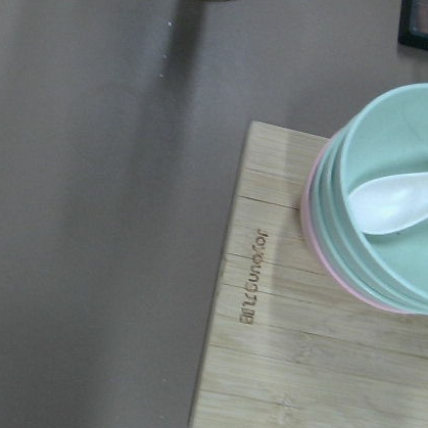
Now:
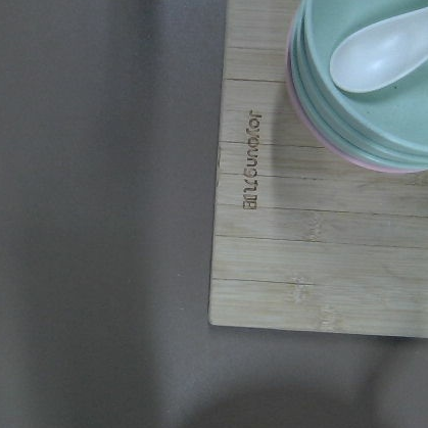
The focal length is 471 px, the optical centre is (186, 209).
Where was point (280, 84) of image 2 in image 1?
[290, 209]
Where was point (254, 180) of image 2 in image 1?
[254, 295]
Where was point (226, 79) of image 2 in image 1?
[239, 196]
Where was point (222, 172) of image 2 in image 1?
[224, 282]
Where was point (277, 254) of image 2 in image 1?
[266, 372]
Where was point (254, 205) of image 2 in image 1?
[251, 320]
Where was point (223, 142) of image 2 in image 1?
[229, 254]
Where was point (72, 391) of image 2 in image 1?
out of view
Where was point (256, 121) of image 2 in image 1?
[263, 239]
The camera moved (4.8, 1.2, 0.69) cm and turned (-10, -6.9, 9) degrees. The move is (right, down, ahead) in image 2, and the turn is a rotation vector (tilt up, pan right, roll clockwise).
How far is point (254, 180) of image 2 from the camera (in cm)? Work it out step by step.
Same point in image 1: (254, 295)
Lens distortion: small
Without the rotation = (254, 295) rotated by (10, 6.9, -9) degrees = (318, 197)
Disparity in x = 318 − 254 = 64 px
Pixels from centre = 318 − 186 = 132 px
Depth = (focal length × move right − pixels from centre × move ahead) ÷ disparity = (471 × 4.8 − 132 × 0.69) ÷ 64 = (2260.8 − 91.08) ÷ 64 = 2169.72 ÷ 64 = 33.9 cm
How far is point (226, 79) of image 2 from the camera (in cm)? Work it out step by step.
Same point in image 1: (239, 196)
Lens distortion: small
Without the rotation = (239, 196) rotated by (10, 6.9, -9) degrees = (290, 98)
Disparity in x = 290 − 226 = 64 px
Pixels from centre = 290 − 186 = 104 px
Depth = (focal length × move right − pixels from centre × move ahead) ÷ disparity = (471 × 4.8 − 104 × 0.69) ÷ 64 = (2260.8 − 71.76) ÷ 64 = 2189.04 ÷ 64 = 34.2 cm
